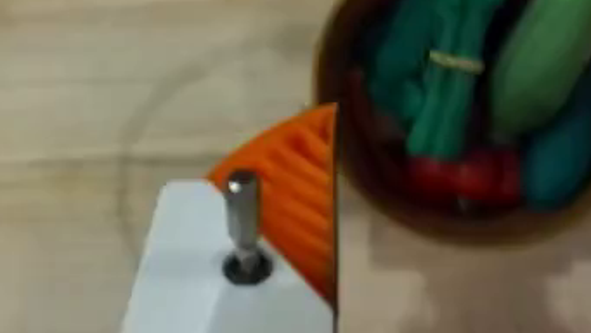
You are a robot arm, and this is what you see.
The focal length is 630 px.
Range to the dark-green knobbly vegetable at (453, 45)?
The distance between the camera and the dark-green knobbly vegetable at (453, 45) comes out to 29 cm.
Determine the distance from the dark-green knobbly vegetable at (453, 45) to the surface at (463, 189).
The 3D distance between the dark-green knobbly vegetable at (453, 45) and the surface at (463, 189) comes to 7 cm.
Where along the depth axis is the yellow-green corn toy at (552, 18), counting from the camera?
The yellow-green corn toy at (552, 18) is at a depth of 25 cm.
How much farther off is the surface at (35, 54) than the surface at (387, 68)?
Seen from the camera, the surface at (35, 54) lies further off than the surface at (387, 68) by about 9 cm.
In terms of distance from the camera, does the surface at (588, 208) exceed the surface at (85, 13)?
No
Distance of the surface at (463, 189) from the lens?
In camera coordinates, the surface at (463, 189) has a depth of 30 cm.
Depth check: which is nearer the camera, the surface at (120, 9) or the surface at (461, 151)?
The nearer to the camera, of the surface at (120, 9) and the surface at (461, 151), is the surface at (461, 151).
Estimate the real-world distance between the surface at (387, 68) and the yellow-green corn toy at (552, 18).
As the crow flies, the surface at (387, 68) to the yellow-green corn toy at (552, 18) is 8 cm.
